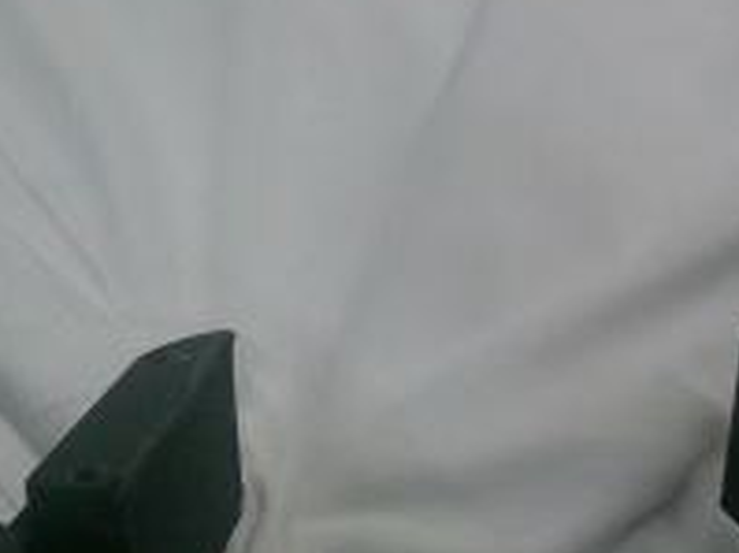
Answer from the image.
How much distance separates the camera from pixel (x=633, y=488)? 9.4 cm
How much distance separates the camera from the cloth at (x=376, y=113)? 16.4 cm
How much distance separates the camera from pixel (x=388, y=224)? 14.1 cm
